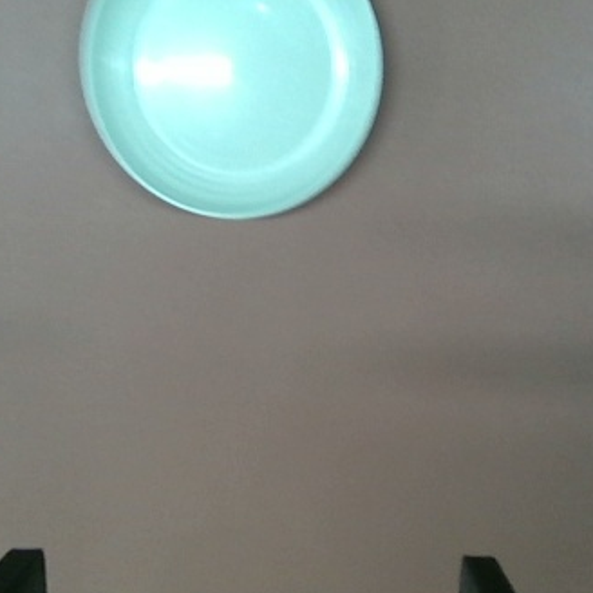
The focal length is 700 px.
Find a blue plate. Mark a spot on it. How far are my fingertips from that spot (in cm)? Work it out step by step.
Where the fingertips would meet: at (254, 589), depth ≈ 16.4 cm
Blue plate: at (230, 40), depth ≈ 48.3 cm
Forward = object depth − fingertip depth = 48.3 − 16.4 = 31.9 cm
Right of the fingertips ≈ -3.7 cm
Down from the fingertips ≈ -25.8 cm
Total distance = √(forward² + right² + down²) = √(31.9² + (-3.7)² + (-25.8)²) = 41.2 cm
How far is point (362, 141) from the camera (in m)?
0.477
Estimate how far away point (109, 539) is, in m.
0.595
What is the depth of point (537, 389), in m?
0.546
